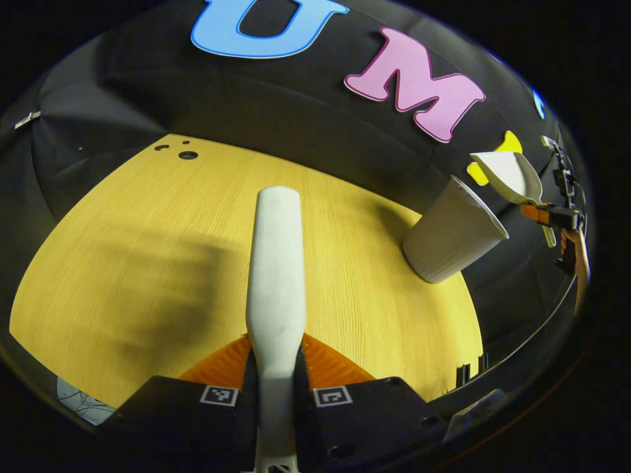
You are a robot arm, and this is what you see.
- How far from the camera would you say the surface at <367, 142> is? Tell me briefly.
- Somewhere near 500 mm.
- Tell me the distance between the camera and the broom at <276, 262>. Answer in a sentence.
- It's roughly 121 mm from the lens.
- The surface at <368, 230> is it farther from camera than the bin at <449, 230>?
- Yep.
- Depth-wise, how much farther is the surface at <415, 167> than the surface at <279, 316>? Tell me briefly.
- 453 mm more distance.
